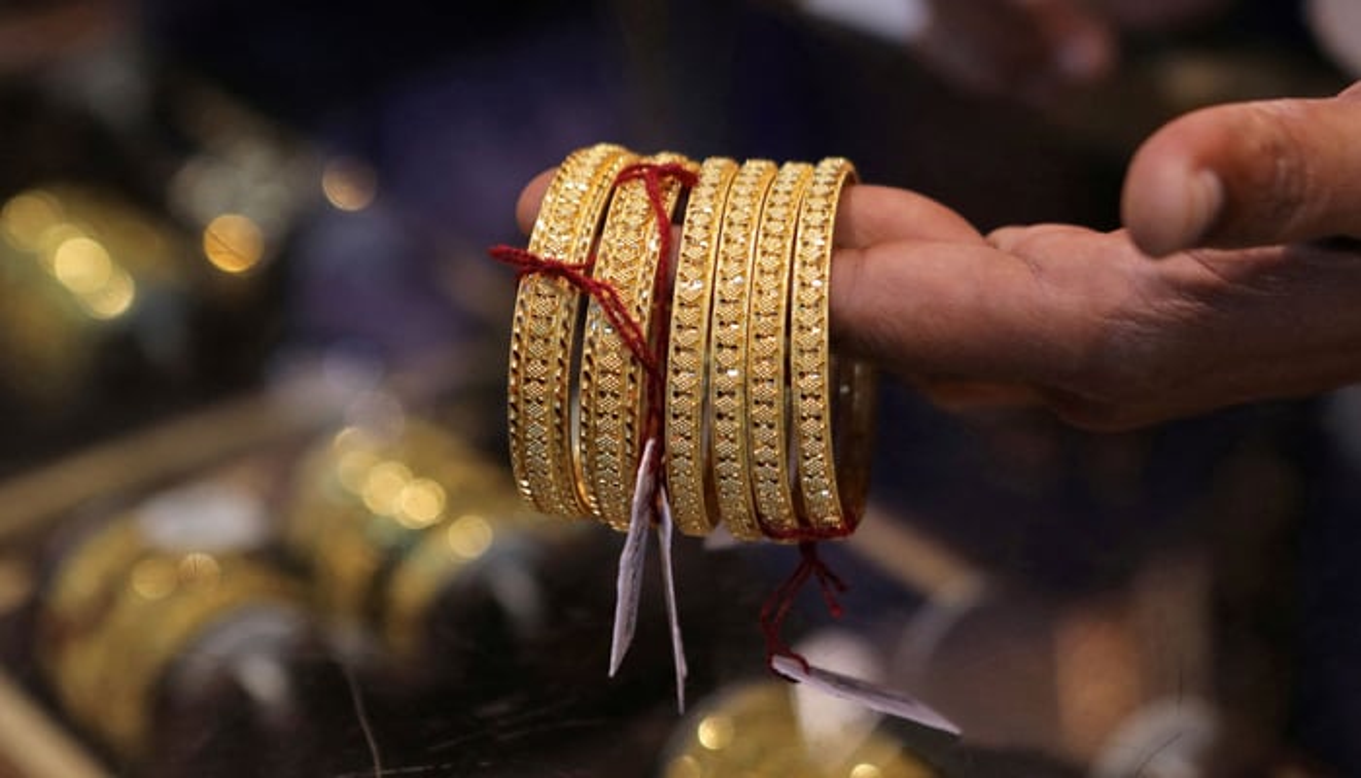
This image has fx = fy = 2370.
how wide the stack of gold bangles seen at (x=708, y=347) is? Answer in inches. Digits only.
2.2

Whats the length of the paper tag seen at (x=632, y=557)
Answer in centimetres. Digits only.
4.1

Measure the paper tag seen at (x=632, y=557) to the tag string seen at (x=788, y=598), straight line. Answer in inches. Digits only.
1.6

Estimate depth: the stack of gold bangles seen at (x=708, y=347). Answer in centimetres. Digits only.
38.8

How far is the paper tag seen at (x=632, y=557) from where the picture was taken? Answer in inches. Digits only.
15.8

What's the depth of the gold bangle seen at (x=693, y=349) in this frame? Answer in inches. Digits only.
15.2

